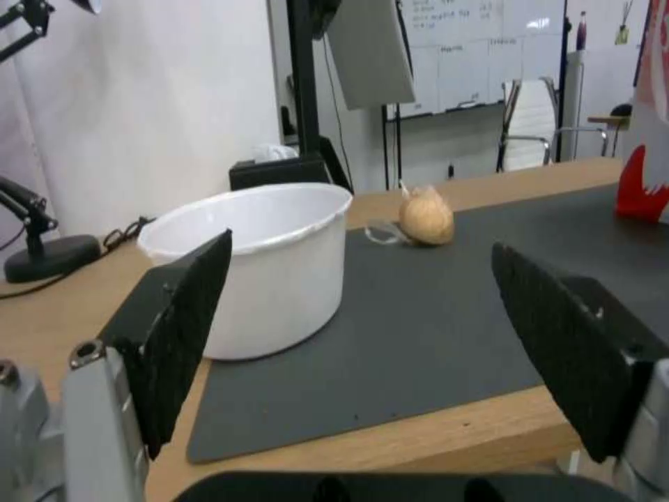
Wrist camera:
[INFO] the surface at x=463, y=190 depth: 0.78 metres
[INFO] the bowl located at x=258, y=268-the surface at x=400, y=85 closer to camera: the bowl located at x=258, y=268
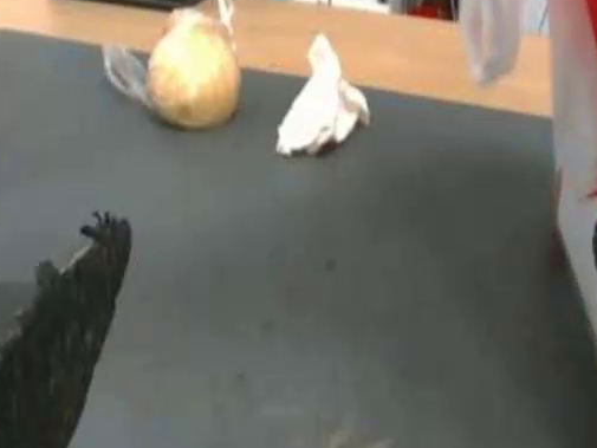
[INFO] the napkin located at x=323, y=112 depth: 0.45 metres
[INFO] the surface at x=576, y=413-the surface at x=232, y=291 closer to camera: the surface at x=576, y=413
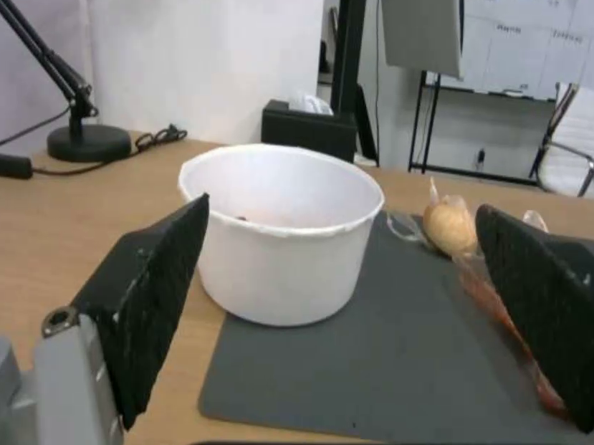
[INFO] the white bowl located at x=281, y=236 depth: 0.30 metres
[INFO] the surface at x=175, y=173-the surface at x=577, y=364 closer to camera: the surface at x=577, y=364
